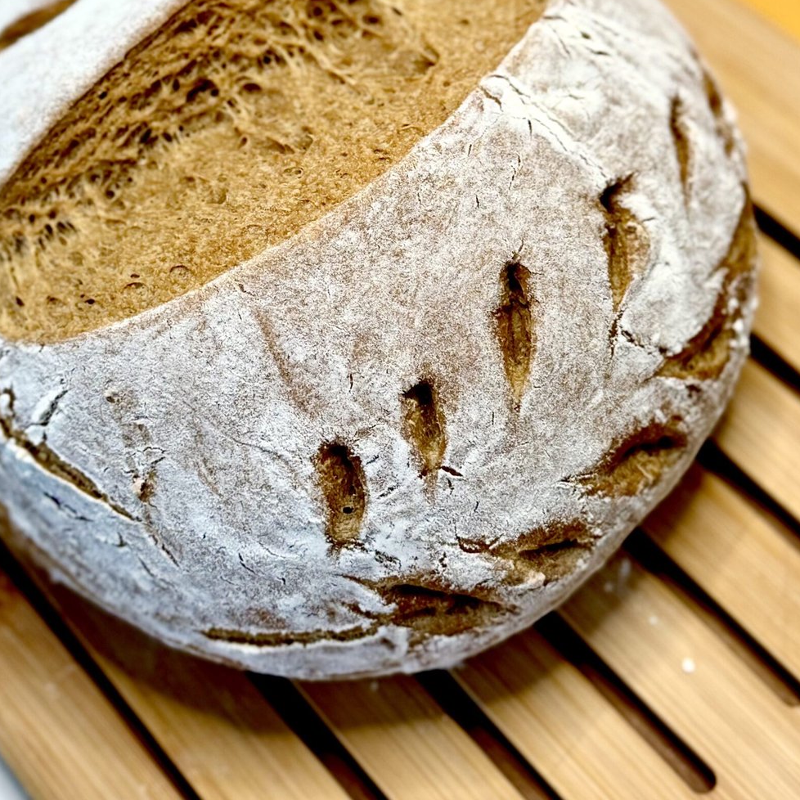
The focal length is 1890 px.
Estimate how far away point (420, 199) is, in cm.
41.4
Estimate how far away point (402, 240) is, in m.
0.413
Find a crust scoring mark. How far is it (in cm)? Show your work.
Pixel: (406, 613)
Edges: (201, 634), (505, 605)
Apparent size = sqrt((505 - 201)**2 + (634 - 605)**2) = 305 px
Physical size ~ 6.9 cm
Distance = focal length * physical size / apparent size = 1890 * 6.9 / 305 = 42.8 cm
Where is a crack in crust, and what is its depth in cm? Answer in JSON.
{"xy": [253, 106], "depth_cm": 44.0}
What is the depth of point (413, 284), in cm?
41.2
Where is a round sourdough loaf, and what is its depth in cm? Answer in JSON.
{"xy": [319, 253], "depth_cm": 41.1}
